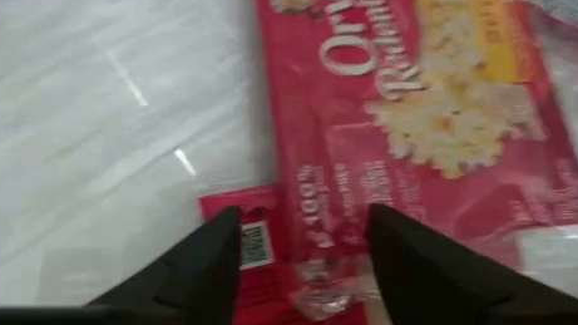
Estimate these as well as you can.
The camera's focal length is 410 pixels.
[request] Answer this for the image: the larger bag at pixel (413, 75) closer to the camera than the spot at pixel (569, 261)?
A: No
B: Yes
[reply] B
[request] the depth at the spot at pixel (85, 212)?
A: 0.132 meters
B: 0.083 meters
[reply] A
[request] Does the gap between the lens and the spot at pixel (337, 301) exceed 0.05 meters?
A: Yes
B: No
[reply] A
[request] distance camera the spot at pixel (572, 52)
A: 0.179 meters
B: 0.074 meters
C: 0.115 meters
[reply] A
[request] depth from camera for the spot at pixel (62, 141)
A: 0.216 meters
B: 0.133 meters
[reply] B
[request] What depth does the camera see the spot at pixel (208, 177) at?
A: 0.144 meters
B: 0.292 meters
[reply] A
